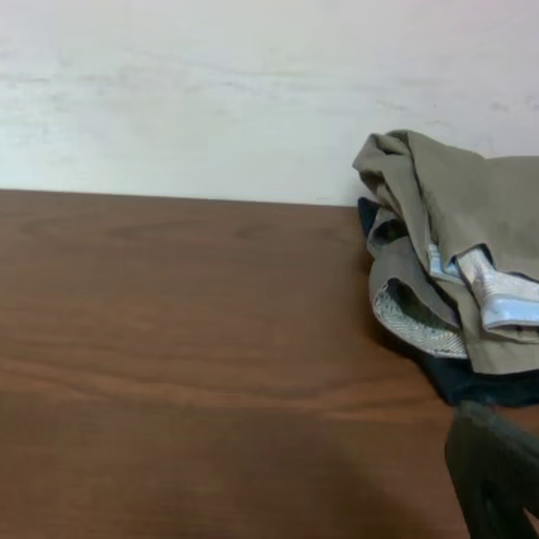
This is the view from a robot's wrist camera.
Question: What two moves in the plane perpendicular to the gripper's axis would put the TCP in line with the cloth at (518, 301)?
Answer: 0.189 meters right; 0.068 meters down

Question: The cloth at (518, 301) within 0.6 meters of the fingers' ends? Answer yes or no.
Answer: Yes

